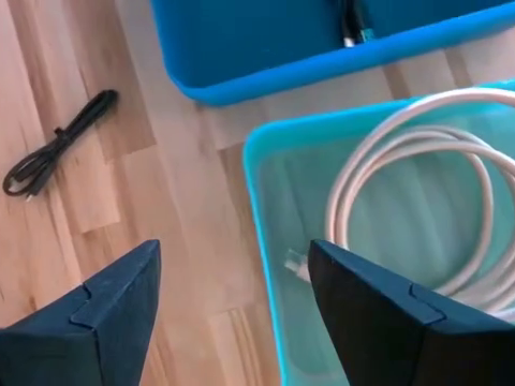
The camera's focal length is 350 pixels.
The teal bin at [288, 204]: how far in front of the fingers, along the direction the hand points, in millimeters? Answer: 147 millimeters.
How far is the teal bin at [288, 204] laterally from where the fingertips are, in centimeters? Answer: Right 5.0 centimeters.
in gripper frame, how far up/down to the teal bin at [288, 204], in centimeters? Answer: Down 4.4 centimeters.
